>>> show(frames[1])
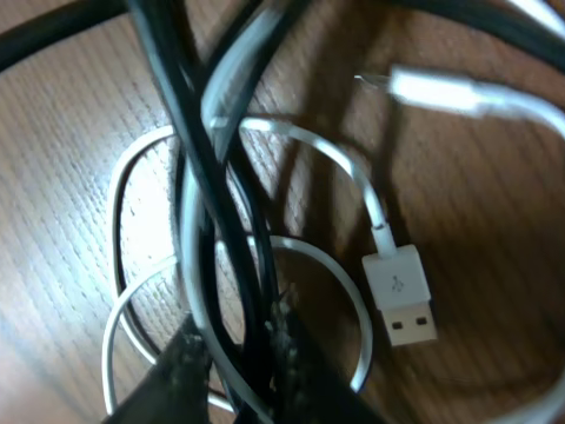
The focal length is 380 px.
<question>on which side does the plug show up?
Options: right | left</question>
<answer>right</answer>
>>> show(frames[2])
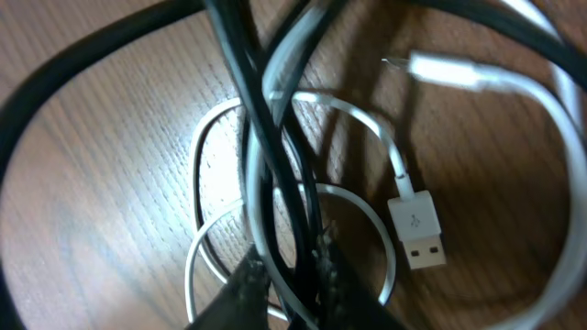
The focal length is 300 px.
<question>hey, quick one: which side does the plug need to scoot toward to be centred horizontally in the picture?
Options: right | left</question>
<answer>left</answer>
